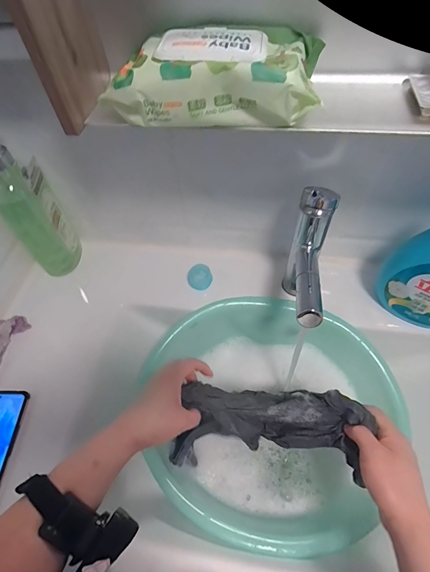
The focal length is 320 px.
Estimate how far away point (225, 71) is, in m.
0.272
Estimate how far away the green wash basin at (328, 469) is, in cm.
49.3
